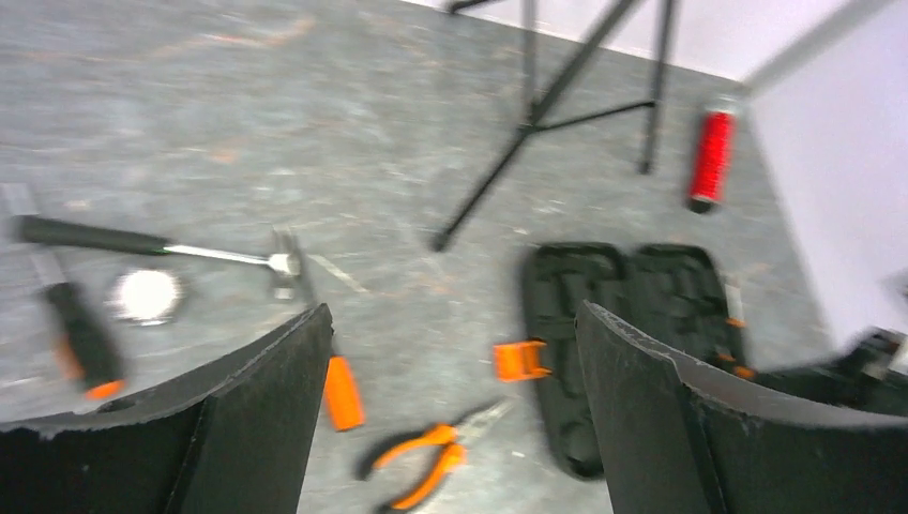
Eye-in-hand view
**How far does the hammer located at (x=42, y=230) sit from the gripper fingertips? No need to be exact. Tell me briefly.**
The separation between the fingertips and the hammer located at (x=42, y=230) measures 39 cm.

**How far does the screwdriver located at (x=86, y=352) sit from the gripper fingertips? No need to be exact. Tell me briefly.**
The separation between the fingertips and the screwdriver located at (x=86, y=352) measures 34 cm.

